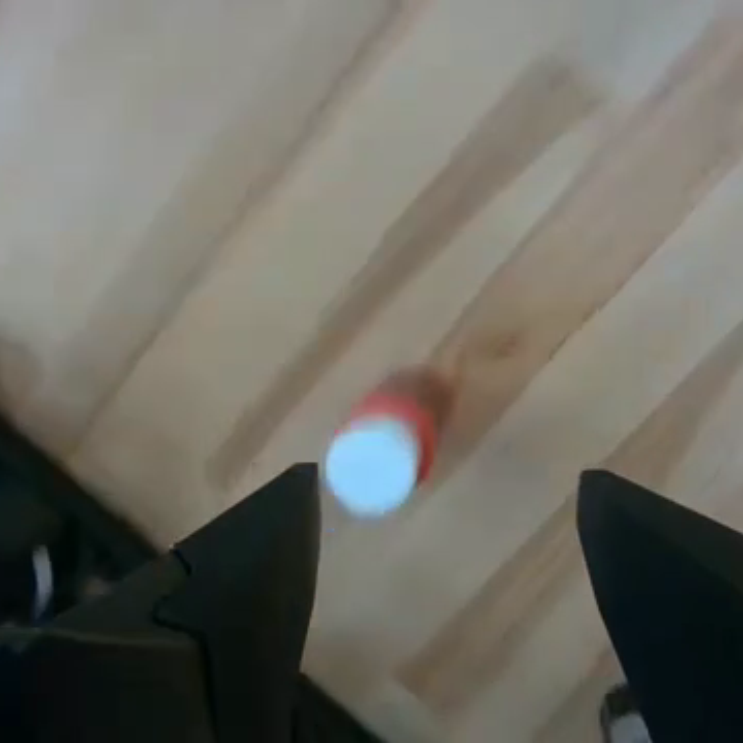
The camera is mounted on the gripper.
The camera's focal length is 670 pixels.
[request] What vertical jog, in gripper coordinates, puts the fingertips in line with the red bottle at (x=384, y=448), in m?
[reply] 0.030m down
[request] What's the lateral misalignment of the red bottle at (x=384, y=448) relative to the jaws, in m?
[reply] 0.012m to the left
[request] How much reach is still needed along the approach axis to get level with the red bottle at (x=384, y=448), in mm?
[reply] approx. 79mm
